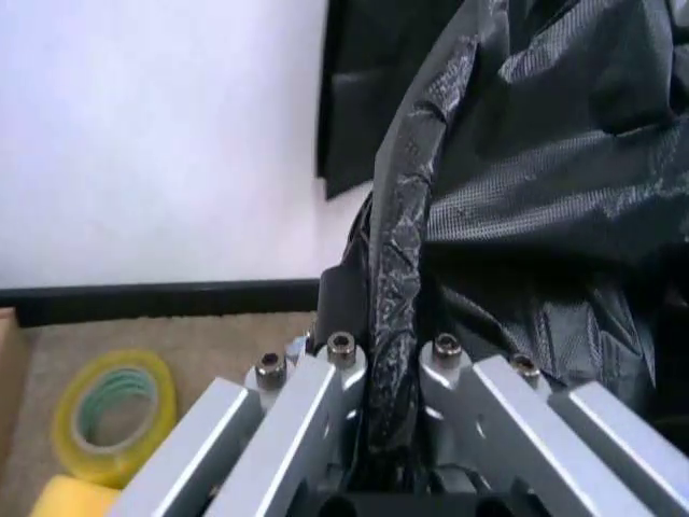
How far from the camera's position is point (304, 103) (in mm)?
391

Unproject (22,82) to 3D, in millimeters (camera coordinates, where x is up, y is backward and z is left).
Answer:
(130, -332, 308)

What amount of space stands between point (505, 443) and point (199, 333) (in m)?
0.522

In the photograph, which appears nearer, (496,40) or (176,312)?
(496,40)

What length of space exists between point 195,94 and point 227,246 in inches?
6.18

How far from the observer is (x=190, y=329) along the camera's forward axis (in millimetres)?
526

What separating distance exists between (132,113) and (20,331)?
0.293 m

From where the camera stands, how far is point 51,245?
16.65 inches

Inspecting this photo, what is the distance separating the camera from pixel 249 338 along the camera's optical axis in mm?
541

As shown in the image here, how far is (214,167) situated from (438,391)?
0.381 metres

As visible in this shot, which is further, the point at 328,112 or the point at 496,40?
the point at 328,112

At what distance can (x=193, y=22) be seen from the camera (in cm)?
33.2

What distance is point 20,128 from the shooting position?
351 mm

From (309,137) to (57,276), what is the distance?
35.5 centimetres

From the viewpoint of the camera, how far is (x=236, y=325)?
54.8 centimetres

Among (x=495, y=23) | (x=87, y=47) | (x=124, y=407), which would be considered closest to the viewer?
(x=495, y=23)

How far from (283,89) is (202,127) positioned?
9.5 centimetres

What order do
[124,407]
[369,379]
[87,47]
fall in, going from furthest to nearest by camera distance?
1. [124,407]
2. [87,47]
3. [369,379]

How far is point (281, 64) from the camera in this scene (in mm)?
366

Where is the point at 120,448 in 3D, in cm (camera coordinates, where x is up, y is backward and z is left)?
(-15.6, -38.4, 24.8)

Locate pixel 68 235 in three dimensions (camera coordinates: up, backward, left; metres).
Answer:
(0.025, -0.421, 0.335)

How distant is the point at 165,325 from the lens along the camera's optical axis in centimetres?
51.7
